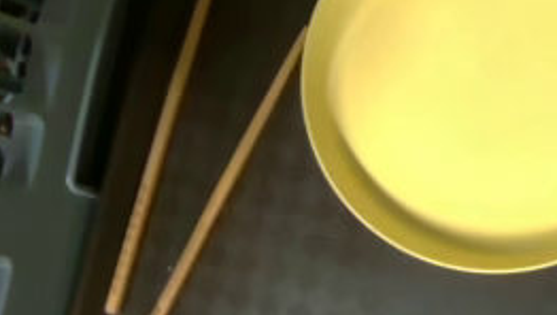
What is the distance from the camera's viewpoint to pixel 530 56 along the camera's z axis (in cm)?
31.5

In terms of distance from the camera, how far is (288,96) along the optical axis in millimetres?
369

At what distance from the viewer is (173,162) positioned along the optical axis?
39.5cm

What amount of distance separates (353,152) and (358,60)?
47mm

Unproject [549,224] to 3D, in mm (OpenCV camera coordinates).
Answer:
(124, 31, 302)

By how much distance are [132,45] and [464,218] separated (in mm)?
210

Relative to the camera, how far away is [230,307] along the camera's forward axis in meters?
0.371

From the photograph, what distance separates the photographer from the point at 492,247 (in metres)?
0.312

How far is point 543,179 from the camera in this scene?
30.6 centimetres

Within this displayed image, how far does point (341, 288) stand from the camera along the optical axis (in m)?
0.345

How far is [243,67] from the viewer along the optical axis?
383 millimetres

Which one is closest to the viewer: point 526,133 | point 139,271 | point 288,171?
point 526,133

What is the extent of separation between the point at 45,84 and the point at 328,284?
0.566 ft

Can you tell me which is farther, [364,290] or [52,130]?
[52,130]

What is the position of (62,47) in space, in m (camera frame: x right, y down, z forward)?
(-0.106, -0.056, 0.370)

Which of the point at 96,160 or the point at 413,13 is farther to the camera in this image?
the point at 96,160

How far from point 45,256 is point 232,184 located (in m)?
0.103

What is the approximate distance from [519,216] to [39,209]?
0.241 meters

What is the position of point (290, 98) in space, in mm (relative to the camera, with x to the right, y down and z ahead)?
(7, -31, 368)

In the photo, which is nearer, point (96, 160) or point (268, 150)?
point (268, 150)

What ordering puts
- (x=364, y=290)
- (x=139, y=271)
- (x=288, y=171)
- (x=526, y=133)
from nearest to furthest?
(x=526, y=133), (x=364, y=290), (x=288, y=171), (x=139, y=271)

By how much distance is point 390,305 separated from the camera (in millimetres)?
333

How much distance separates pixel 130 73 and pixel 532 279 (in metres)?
0.246
